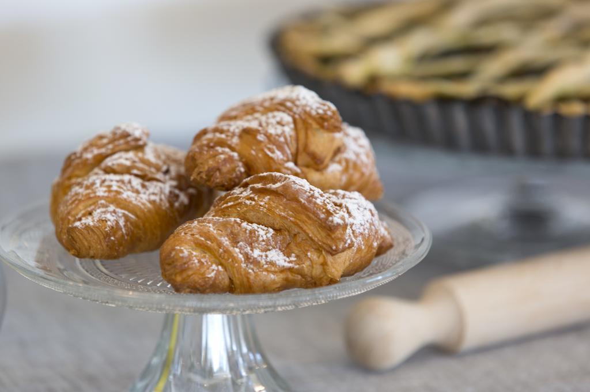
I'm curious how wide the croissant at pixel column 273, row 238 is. roughly 0.060 metres
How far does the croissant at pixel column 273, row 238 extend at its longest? roughly 0.115 metres
